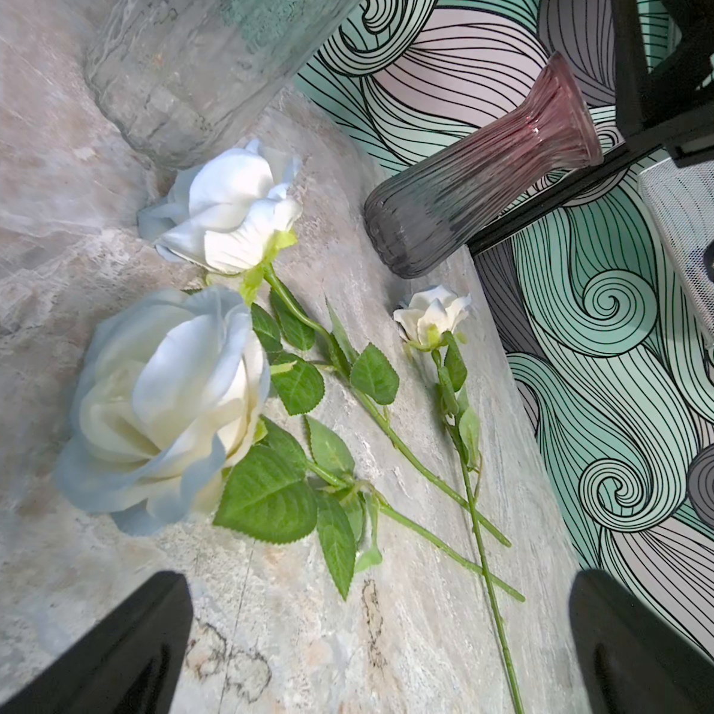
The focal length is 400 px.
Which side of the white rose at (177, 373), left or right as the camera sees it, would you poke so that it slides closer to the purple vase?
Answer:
left
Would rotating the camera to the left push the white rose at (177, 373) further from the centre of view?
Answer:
no
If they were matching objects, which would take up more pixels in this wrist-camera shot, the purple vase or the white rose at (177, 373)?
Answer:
the white rose
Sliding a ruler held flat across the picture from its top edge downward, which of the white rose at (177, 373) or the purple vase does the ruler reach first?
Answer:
the purple vase
